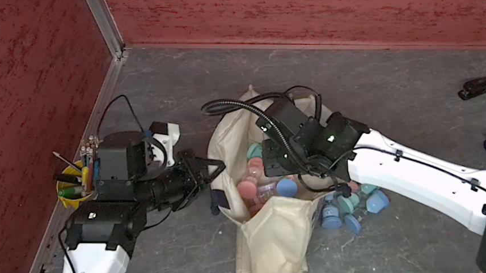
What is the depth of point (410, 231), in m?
0.887
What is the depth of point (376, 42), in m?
1.258
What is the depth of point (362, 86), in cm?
114.6
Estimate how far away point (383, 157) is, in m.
0.537
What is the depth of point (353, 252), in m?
0.858
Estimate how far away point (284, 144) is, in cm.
60.2
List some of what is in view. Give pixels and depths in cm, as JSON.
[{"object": "small black device", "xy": [473, 88], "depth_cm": 110.0}]
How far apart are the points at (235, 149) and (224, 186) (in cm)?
11.0
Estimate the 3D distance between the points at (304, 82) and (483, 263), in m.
0.719
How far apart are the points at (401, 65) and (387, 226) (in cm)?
48.6
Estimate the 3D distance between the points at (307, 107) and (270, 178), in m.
0.185
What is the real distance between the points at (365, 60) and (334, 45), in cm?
11.4
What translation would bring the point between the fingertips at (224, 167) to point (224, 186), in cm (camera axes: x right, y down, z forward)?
0.2, 2.9, -1.6
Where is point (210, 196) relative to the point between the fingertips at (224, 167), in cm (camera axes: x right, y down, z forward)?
-1.6, 3.9, -4.9
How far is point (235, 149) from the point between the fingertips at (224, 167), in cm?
8.4
